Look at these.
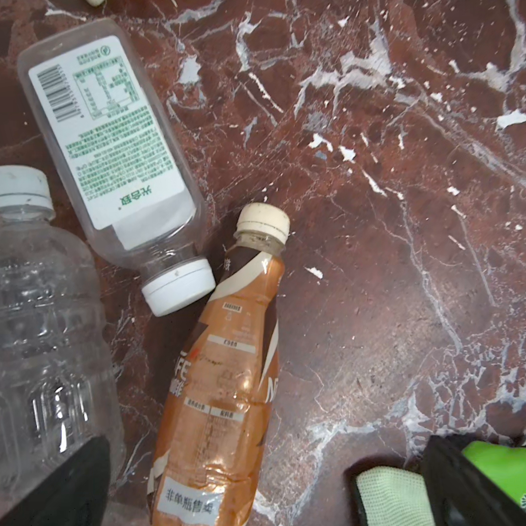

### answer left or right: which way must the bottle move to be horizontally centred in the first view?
Right

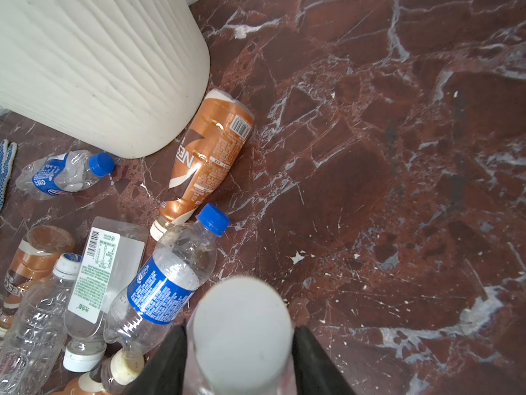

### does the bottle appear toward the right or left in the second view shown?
Left

